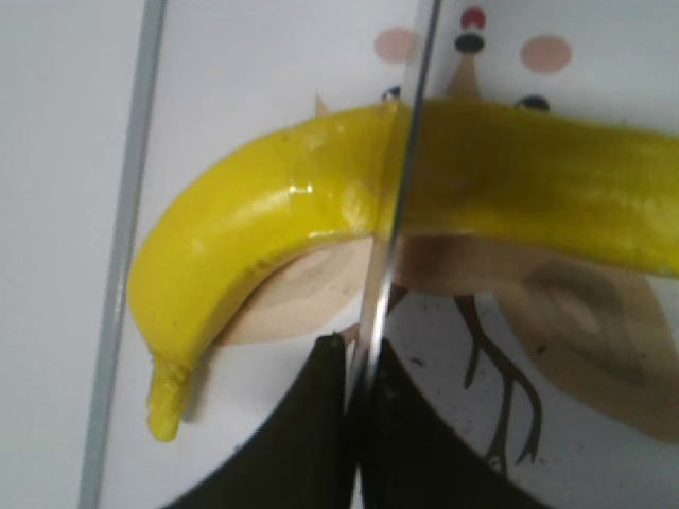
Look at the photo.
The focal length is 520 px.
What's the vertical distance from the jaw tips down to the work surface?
approx. 1.1 in
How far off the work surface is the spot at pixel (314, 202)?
approx. 1.2 in
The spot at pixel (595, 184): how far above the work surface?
approx. 1.2 in
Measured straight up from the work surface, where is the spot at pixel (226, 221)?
approx. 1.2 in
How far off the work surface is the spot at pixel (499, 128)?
approx. 1.3 in
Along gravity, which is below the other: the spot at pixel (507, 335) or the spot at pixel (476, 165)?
the spot at pixel (507, 335)
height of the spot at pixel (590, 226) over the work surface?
approx. 1.1 in
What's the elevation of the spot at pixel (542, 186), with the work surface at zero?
approx. 1.2 in
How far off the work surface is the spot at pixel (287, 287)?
approx. 0.0 in
